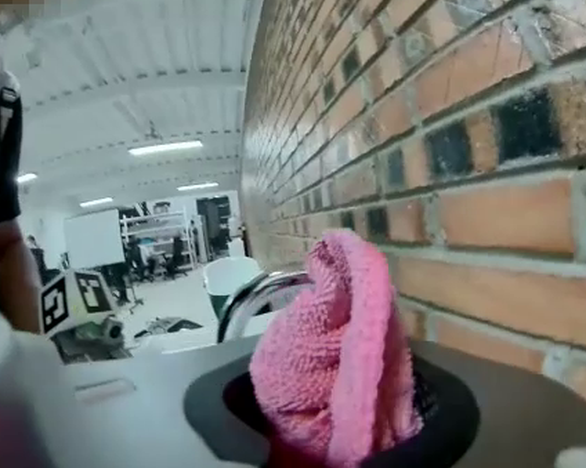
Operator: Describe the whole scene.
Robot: A bunched-up pink cloth sits in a dark opening in the foreground, with a curved shiny metal piece behind it. A brick wall runs along the right side. On the left, a bright room with ceiling lights, a whiteboard and shelves stretches into the background.
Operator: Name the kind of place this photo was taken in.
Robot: A workshop or lab-like indoor room
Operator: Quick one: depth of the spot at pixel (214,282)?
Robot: 2.27 m
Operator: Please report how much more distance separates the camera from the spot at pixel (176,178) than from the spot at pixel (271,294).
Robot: 4.10 m
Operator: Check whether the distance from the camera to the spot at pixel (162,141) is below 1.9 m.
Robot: no
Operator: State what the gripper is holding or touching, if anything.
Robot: No gripper fingers are clearly visible, so it isn't plain whether anything is being held or touched.
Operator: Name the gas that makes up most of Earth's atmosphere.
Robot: Nitrogen
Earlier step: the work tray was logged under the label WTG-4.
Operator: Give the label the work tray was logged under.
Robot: WTG-4
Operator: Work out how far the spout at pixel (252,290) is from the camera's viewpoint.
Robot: 0.16 m
